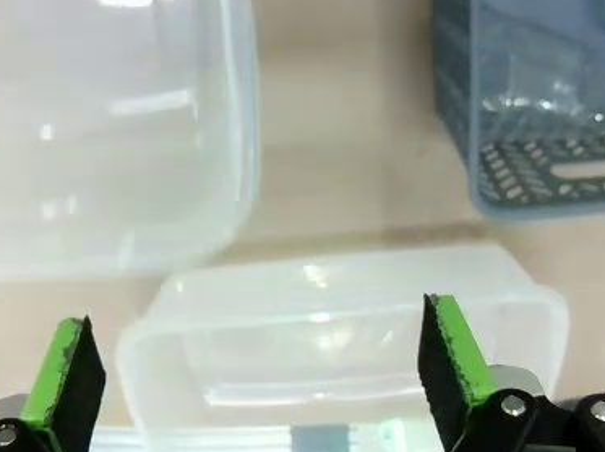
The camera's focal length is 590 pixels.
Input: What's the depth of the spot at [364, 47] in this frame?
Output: I'd estimate 15.2 inches.
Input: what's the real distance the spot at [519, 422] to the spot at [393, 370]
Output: Close to 17.8 inches.
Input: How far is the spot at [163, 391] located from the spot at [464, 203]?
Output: Somewhere around 11.3 inches.
